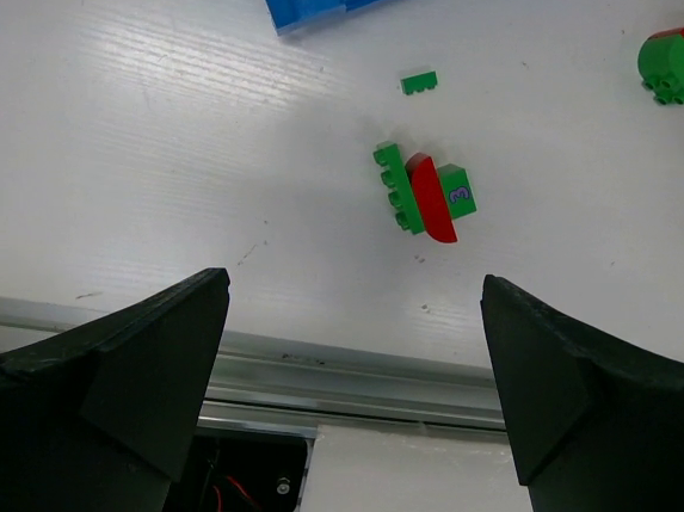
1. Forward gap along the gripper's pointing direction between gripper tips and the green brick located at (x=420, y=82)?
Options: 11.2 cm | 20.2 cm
20.2 cm
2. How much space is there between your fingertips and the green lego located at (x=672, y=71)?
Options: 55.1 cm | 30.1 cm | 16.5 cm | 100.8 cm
30.1 cm
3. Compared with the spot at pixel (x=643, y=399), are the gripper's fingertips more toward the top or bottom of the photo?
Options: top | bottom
top
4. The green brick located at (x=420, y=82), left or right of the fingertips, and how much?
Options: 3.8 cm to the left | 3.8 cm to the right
3.8 cm to the right
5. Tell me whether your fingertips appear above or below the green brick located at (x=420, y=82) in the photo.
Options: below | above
below
